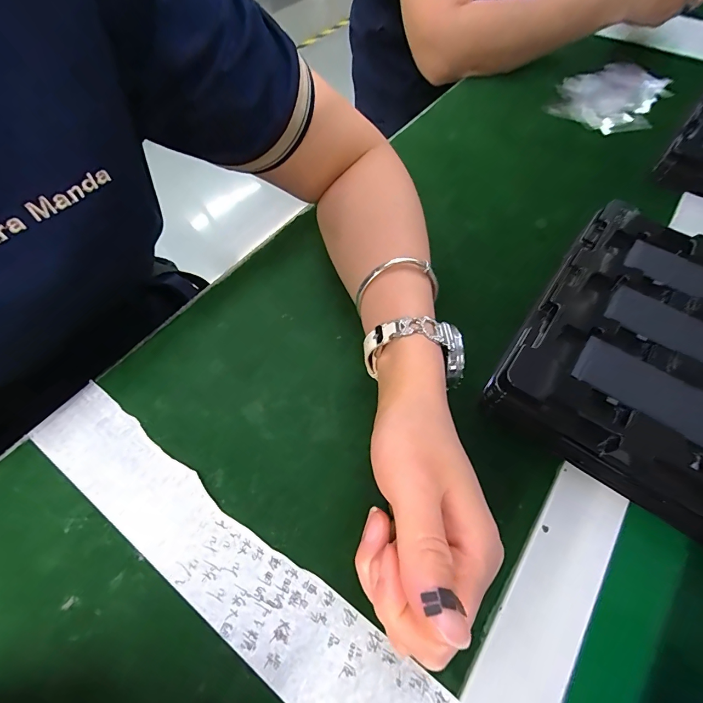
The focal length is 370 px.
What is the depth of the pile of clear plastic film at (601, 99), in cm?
48.2
